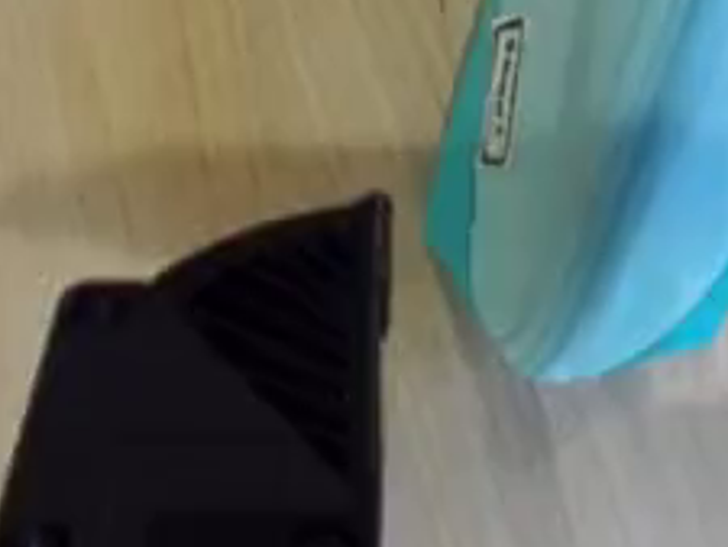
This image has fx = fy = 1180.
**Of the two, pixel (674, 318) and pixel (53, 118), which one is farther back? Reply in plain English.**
Pixel (53, 118) is more distant.

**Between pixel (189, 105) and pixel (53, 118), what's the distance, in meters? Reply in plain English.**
About 0.036 m, straight-line.

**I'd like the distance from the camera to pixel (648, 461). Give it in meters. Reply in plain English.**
Looks like 0.295 m.

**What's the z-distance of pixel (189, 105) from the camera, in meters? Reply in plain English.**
The depth is 0.306 m.

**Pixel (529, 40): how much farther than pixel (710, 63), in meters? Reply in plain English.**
About 0.035 m further away.

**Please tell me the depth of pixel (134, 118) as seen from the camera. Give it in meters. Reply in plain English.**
Roughly 0.308 m.

